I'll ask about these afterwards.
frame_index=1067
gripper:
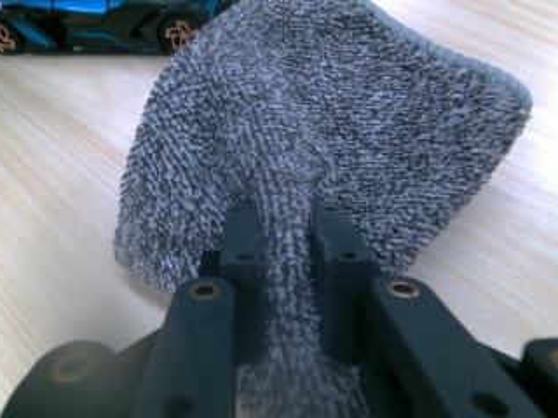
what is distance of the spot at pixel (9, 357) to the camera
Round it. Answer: 0.11 m.
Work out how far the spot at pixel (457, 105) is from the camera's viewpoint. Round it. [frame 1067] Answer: 0.11 m.
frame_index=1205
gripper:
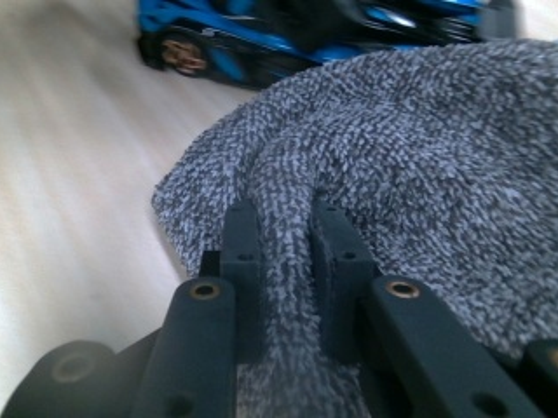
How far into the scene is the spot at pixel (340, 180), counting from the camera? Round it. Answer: 0.11 m.
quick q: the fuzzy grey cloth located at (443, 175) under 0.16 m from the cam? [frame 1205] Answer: Yes.
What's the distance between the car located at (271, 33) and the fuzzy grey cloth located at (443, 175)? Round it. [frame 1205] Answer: 0.08 m.
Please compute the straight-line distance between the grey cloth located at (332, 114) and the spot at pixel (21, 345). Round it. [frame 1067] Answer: 0.12 m.
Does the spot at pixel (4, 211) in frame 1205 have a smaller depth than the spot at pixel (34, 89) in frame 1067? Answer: Yes.
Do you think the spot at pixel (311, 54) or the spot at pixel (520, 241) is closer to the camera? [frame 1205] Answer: The spot at pixel (520, 241).
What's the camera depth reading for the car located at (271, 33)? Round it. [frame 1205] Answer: 0.15 m.
